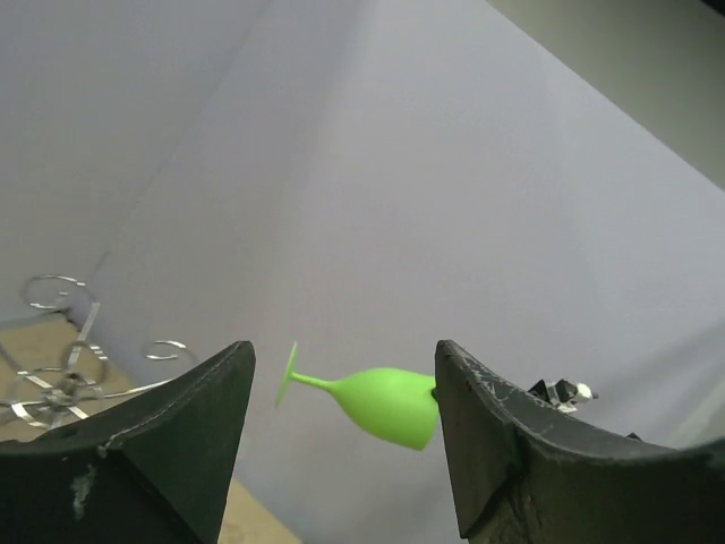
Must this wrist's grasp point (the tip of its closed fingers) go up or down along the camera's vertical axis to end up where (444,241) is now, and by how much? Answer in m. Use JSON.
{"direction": "up", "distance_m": 0.084}

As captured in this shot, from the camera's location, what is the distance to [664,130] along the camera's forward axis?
1880 millimetres

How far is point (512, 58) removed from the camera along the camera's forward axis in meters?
0.727

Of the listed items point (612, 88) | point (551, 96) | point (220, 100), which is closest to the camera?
point (551, 96)

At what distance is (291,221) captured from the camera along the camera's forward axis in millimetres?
796

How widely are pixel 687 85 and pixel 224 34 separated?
1989mm

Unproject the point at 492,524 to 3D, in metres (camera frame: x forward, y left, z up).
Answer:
(0.084, -0.024, -0.048)

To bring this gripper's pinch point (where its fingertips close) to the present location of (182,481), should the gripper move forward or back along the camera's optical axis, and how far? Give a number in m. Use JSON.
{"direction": "back", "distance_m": 0.059}

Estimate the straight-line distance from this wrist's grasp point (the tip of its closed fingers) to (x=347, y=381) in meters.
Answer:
0.355

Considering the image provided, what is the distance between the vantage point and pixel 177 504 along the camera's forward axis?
86 mm

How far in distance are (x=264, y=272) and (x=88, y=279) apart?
1.251 feet

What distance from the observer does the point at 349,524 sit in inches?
31.59

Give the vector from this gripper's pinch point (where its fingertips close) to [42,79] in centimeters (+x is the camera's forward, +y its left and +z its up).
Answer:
(40.1, 40.3, 27.2)

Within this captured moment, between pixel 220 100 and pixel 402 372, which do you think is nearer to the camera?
pixel 402 372

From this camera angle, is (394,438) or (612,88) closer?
(394,438)

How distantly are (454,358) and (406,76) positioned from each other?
727mm

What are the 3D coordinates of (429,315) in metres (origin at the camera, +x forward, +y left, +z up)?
(0.777, -0.108, -0.070)

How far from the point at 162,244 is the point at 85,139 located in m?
0.242

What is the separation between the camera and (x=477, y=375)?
0.354 feet

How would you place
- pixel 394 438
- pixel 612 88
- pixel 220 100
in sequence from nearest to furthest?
pixel 394 438, pixel 220 100, pixel 612 88

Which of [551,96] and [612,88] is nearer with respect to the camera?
[551,96]

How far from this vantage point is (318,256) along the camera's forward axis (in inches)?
31.13

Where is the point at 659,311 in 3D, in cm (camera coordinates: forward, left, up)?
(73.0, -48.8, -5.9)

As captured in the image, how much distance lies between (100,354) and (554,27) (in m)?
2.132

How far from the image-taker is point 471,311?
0.769m

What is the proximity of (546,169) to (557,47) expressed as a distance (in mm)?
1551

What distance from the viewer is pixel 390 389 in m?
0.466
